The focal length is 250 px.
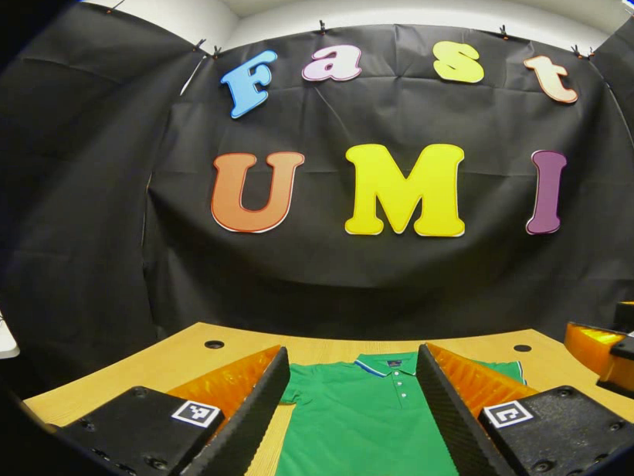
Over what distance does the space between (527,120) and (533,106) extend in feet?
0.37

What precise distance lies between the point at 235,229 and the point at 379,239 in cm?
41.0

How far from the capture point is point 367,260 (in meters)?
0.64

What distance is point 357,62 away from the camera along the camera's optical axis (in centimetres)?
61.0

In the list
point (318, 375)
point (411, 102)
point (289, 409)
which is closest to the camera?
point (289, 409)

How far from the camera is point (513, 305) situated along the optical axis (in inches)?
22.03

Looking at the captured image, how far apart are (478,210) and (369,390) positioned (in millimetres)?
566

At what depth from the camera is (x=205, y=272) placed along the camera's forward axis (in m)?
0.72

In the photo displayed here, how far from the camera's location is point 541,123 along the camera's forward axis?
505mm

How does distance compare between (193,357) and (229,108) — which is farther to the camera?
(229,108)

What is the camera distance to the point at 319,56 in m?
0.63

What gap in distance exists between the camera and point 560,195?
0.48m

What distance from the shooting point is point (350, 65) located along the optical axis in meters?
0.61

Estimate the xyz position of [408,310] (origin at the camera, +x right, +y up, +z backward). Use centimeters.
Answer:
(25.0, -23.2, -62.9)

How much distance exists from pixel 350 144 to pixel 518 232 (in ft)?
1.88

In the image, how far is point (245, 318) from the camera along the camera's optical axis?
714 mm

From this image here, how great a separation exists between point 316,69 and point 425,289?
85.2 centimetres

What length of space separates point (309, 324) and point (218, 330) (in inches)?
10.74

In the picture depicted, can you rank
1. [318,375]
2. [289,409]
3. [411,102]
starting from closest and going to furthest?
[289,409], [318,375], [411,102]

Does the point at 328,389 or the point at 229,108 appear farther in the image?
the point at 229,108

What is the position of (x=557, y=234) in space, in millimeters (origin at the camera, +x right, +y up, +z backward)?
(747, 7, -503)

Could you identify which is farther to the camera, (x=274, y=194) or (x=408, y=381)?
(x=274, y=194)

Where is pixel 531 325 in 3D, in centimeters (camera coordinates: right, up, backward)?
(70.3, -34.9, -54.6)
